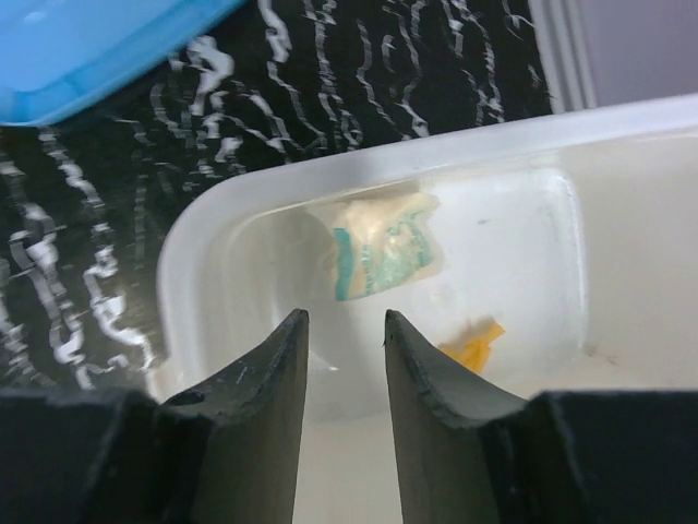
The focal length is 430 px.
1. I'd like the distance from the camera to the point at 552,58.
0.355 meters.
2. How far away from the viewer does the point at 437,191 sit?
0.351 meters.
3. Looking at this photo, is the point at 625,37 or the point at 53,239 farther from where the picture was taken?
The point at 625,37.
